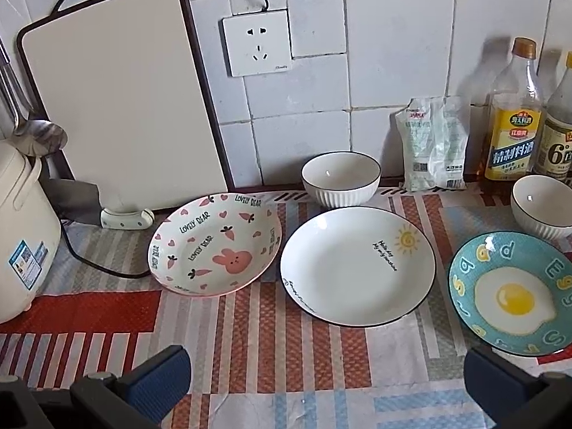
How far is the egg plate at 517,290 located from the cutting board at 115,64 in centimetres?
63.7 centimetres
is the pink rabbit plate at 220,240 over 26 centimetres wide
Answer yes or no.
no
Next, the distance between the pink rabbit plate at 220,240 and the striped cloth at 284,388. I need it in centimetres.
25.8 centimetres
